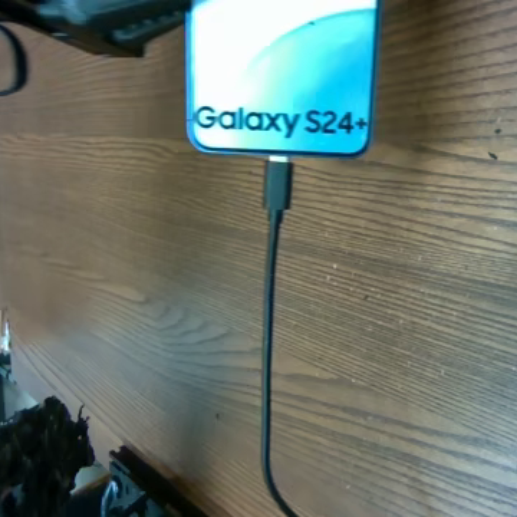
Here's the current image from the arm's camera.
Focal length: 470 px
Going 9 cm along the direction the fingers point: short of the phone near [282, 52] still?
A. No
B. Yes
B

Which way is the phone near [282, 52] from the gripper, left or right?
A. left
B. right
A

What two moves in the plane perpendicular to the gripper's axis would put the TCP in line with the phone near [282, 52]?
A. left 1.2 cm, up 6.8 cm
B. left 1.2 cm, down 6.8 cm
A

